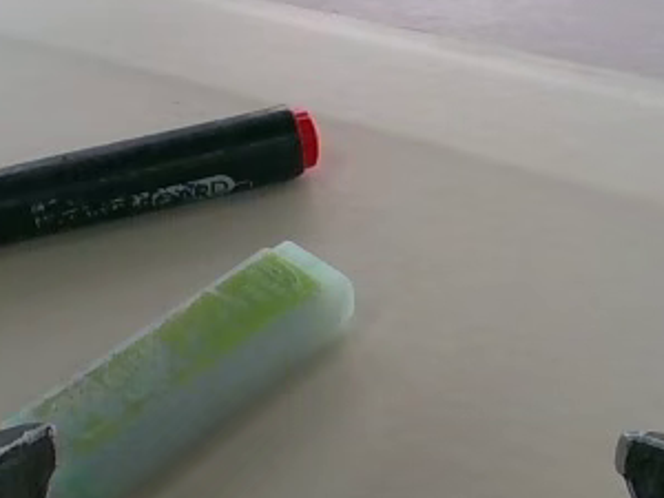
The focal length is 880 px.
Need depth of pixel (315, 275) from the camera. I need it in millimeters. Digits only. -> 190
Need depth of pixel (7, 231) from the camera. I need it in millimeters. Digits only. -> 210
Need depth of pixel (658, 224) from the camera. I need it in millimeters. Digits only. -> 221
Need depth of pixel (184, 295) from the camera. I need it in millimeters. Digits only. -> 200
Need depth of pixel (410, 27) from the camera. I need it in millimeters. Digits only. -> 284
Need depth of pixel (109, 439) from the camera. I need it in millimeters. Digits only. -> 160
